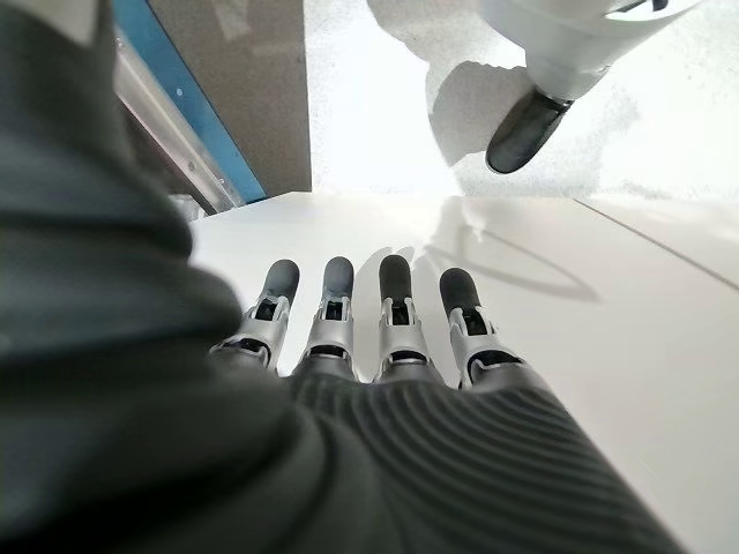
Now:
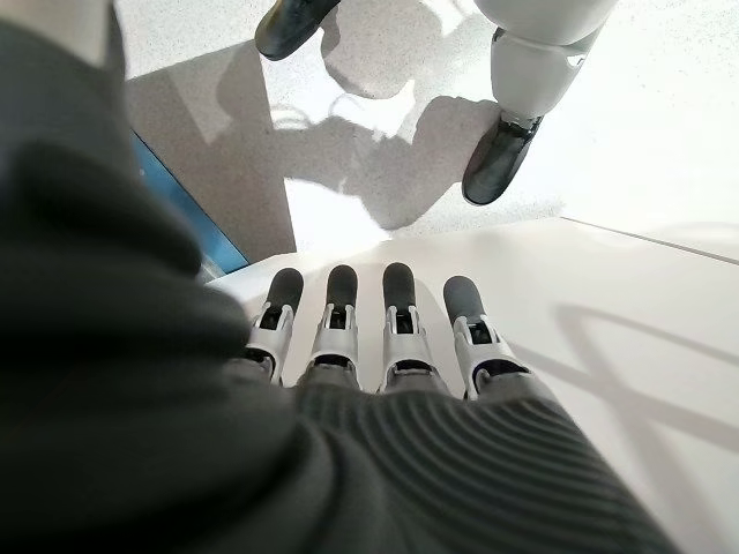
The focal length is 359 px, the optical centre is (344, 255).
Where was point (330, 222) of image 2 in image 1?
[348, 166]
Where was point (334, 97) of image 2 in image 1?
[372, 36]
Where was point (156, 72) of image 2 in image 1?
out of view
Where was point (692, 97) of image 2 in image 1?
out of view
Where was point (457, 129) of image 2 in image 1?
[494, 90]
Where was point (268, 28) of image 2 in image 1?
out of view
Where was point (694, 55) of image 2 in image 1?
out of view
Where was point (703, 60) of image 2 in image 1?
out of view
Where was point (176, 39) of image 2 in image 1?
out of view
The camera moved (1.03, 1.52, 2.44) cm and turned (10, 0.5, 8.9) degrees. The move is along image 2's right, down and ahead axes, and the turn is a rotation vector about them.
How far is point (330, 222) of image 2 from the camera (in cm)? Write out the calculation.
Match in image 1: (348, 166)
Lens distortion: small
Corrected for the turn = (348, 166) rotated by (-10, -0.5, -8.9) degrees = (336, 231)
Disparity in y = 231 - 222 = 9 px, too small to triangulate
Depth ≈ 60.6 cm
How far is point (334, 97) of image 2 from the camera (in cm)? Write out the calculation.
Match in image 1: (372, 36)
Lens distortion: small
Corrected for the turn = (372, 36) rotated by (-10, -0.5, -8.9) degrees = (340, 113)
Disparity in y = 113 - 97 = 16 px
Pixels from centre = 113 - 255 = -142 px
Depth = (focal length · move down - pixels from centre · move ahead) / disparity = (359 · 1.52 - (-142) · 2.44) / 16 = (545.68 - (-346.48)) / 16 = 892.16 / 16 = 55.8 cm
